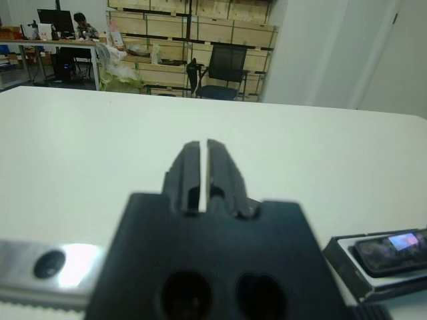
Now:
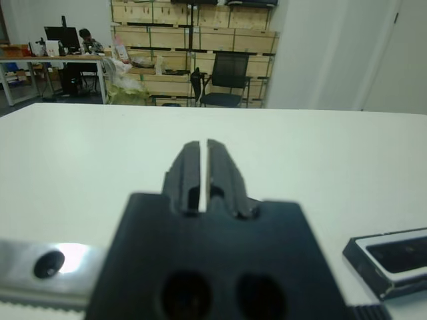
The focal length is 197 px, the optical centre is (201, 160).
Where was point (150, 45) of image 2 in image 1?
[146, 32]
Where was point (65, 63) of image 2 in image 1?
[58, 48]
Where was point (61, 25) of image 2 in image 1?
[54, 7]
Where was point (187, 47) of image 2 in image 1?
[184, 36]
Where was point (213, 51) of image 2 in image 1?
[211, 43]
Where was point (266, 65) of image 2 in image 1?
[264, 60]
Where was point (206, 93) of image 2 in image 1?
[202, 85]
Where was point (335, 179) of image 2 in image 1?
[322, 176]
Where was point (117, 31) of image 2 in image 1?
[112, 17]
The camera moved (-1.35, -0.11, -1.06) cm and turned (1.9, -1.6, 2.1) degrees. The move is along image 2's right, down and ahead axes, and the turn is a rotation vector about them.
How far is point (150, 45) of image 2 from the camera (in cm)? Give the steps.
In image 1: (146, 32)
Lens distortion: small
Without the rotation = (146, 32) rotated by (-1.9, 1.6, -2.1) degrees = (149, 44)
Parallax in x = 149 − 150 = -1 px, too small to triangulate
Depth ≈ 265.4 cm
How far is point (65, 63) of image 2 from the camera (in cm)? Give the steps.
In image 1: (58, 48)
Lens distortion: small
Without the rotation = (58, 48) rotated by (-1.9, 1.6, -2.1) degrees = (65, 64)
Parallax in y = 64 − 63 = 1 px, too small to triangulate
Depth ≈ 311.4 cm
